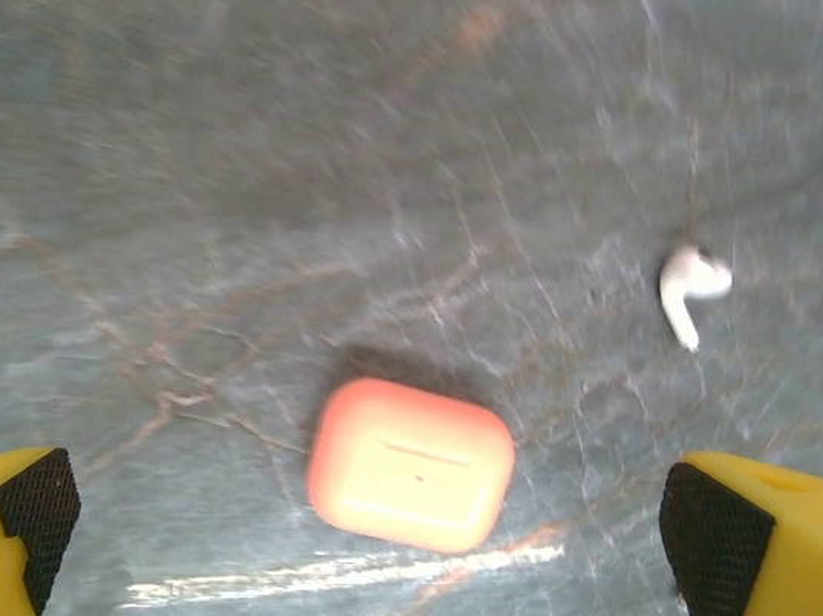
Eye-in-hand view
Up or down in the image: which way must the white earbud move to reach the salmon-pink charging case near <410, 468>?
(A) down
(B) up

A

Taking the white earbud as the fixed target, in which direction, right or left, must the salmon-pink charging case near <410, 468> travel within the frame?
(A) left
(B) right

B

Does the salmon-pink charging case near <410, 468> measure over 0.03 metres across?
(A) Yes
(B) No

A

